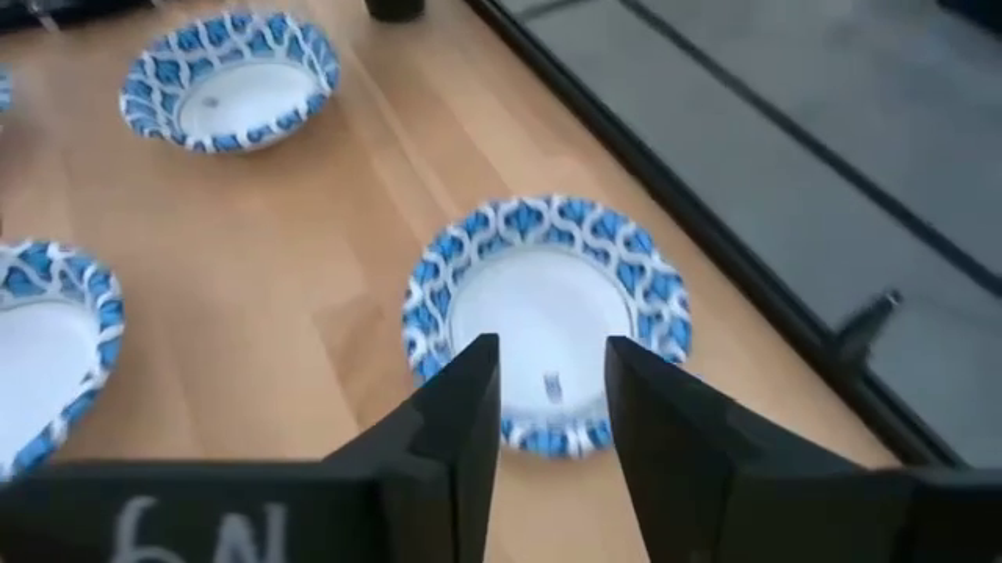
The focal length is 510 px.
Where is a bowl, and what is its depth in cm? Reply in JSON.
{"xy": [230, 80], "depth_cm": 50.0}
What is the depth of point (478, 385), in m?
0.08
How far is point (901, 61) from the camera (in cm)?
200.3
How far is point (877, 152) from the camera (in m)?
1.73
